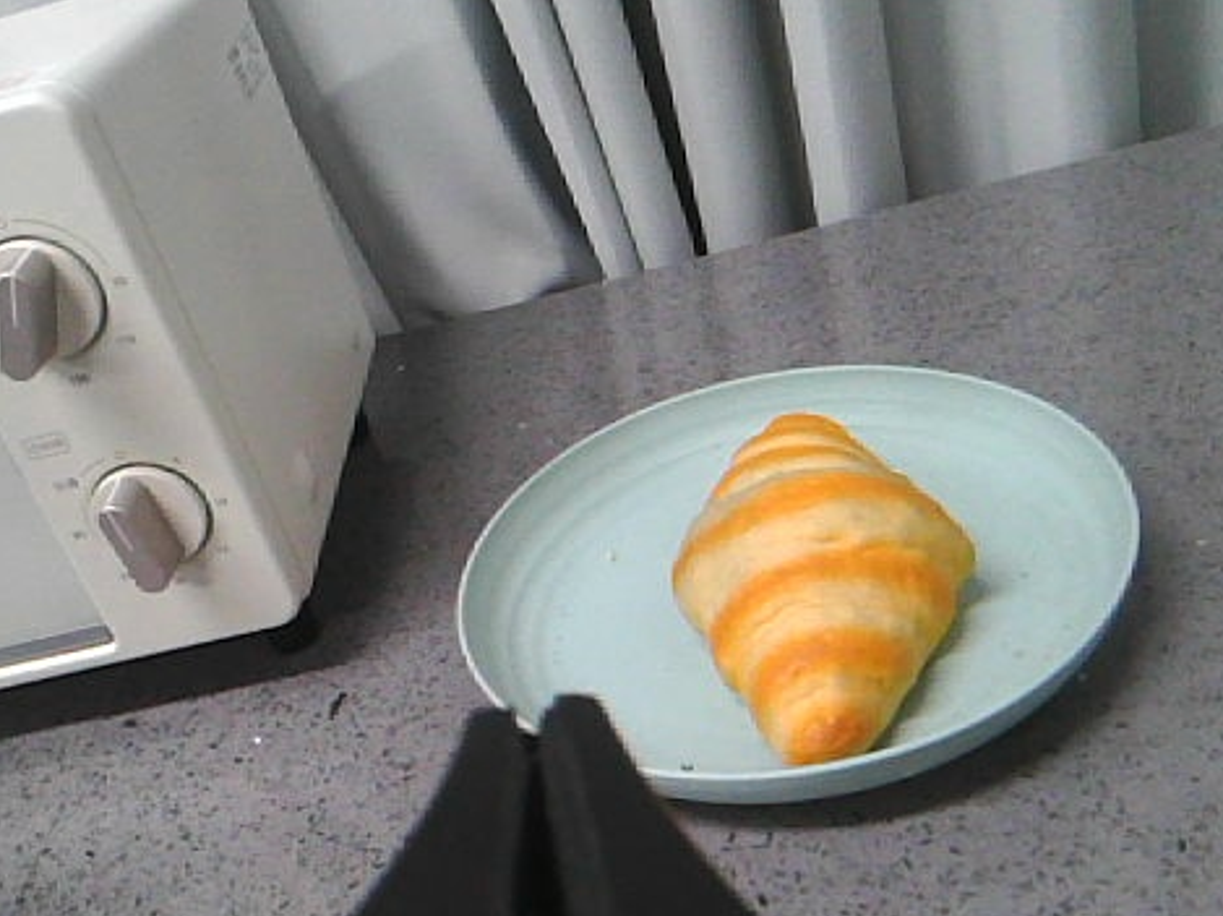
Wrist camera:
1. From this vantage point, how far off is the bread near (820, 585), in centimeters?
33.5 cm.
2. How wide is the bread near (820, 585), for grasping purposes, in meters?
0.078 m.
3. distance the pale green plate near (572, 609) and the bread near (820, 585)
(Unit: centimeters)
10.8 cm.
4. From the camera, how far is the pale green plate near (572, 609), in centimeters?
42.1 cm.
